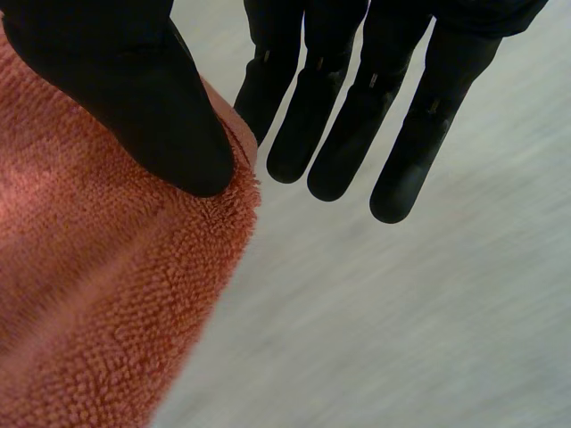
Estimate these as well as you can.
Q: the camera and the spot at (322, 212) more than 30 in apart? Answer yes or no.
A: No
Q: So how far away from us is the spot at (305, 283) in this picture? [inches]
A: I'd estimate 18.3 in.
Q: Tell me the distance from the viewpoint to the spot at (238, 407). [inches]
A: About 17.7 in.
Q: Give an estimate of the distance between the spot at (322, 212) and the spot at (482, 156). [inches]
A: Best guess: 8.7 in.
